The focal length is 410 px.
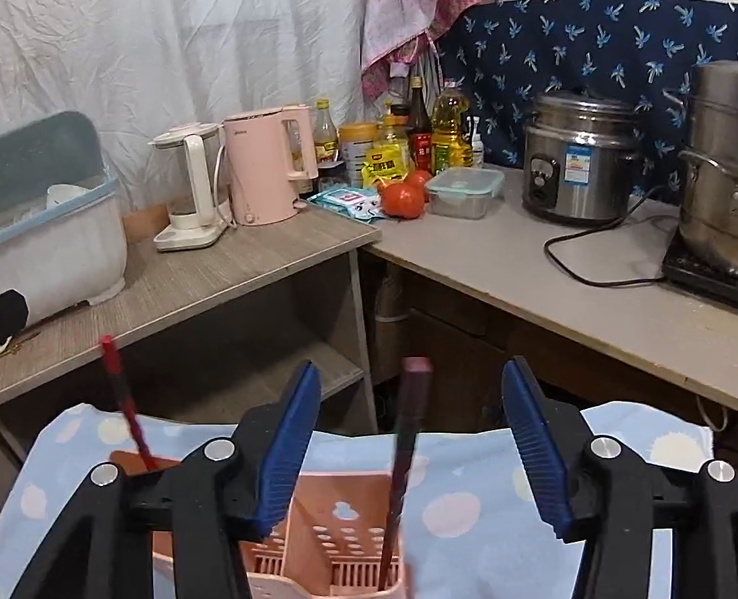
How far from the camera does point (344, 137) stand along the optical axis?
965 mm

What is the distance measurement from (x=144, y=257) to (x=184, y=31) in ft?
1.662

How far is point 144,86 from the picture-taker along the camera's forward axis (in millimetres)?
700

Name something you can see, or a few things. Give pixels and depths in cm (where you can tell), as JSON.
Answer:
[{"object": "dark chopstick", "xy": [406, 443]}, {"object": "blue dotted tablecloth", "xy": [476, 584], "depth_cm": 25.3}]

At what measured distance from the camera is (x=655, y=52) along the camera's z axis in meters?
0.648

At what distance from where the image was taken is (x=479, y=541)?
28.5 cm

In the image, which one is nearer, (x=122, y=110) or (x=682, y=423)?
(x=682, y=423)

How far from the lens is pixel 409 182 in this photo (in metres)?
0.901

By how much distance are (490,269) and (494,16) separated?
0.825 m

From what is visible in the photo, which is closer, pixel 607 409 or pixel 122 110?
pixel 607 409

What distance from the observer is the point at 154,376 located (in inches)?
36.75

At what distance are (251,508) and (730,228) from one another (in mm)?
668

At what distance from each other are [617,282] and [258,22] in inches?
37.93

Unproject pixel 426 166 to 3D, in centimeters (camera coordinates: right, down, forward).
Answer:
(14.7, -34.5, 102.6)

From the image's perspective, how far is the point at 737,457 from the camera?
435 millimetres

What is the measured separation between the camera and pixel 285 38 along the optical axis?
2.874ft

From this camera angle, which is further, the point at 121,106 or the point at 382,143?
the point at 382,143

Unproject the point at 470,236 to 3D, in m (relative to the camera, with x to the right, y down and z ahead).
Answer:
(0.192, -0.119, 0.761)
